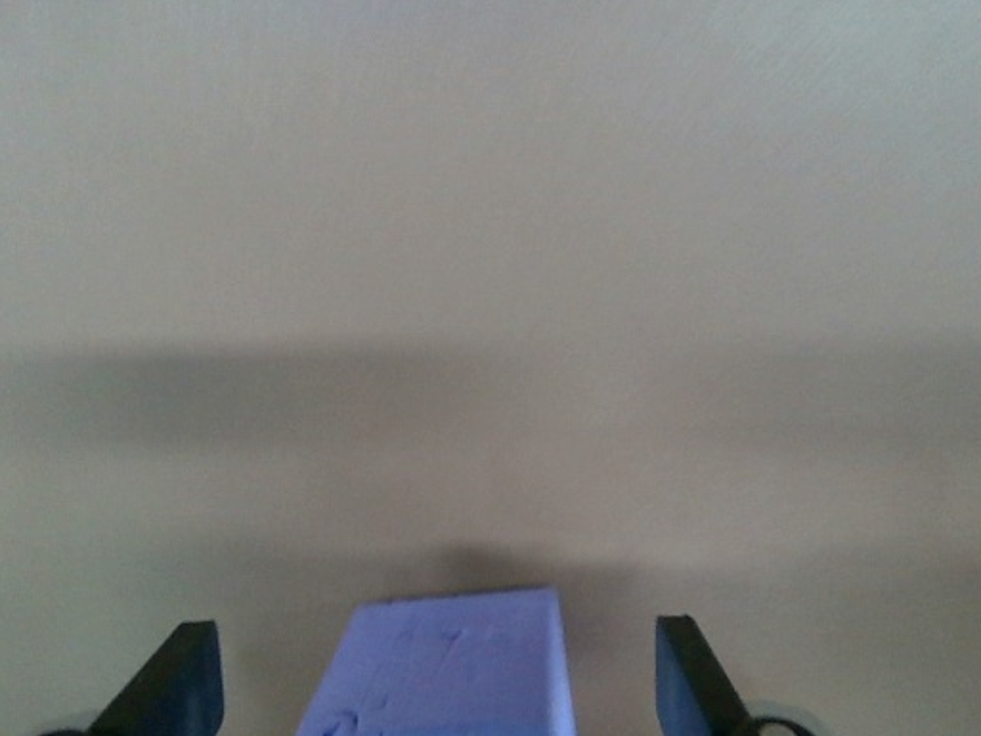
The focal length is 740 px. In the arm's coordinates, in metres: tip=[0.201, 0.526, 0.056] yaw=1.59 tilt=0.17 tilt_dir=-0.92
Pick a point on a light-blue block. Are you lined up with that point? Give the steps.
Light-blue block: pixel (440, 714)
Spot straight below the gripper: (477, 522)
Offset right in the picture ≈ 0.001 m
Offset up in the picture ≈ -0.016 m
Picture right, in the arm's axes = (cos(yaw), sin(yaw)) = (cos(1.59), sin(1.59)) = (-0.019, 1.000)
Picture up, in the arm's axes = (-sin(yaw), cos(yaw)) = (-1.000, -0.019)
Move = offset right · picture right + offset up · picture up = 0.001 · (-0.019, 1.000) + (-0.016) · (-1.000, -0.019) = (0.016, 0.001) m
Goal = tip + move = (0.201, 0.526) + (0.016, 0.001) = (0.217, 0.527) m
Length of the move = √(0.016² + 0.001²) = 0.016 m
Lined up (within 0.02 m)? 0.016 < 0.02, so yes
